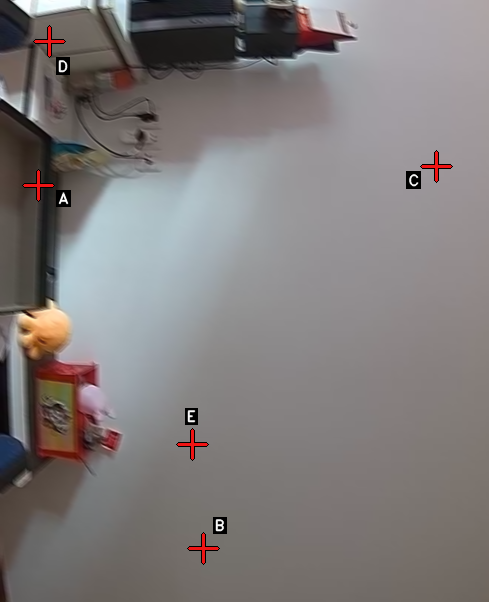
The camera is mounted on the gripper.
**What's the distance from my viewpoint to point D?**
~123 cm

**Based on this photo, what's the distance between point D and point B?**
~203 cm

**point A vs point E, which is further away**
point E

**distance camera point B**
~174 cm

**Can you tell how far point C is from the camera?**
~173 cm

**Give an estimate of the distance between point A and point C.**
~160 cm

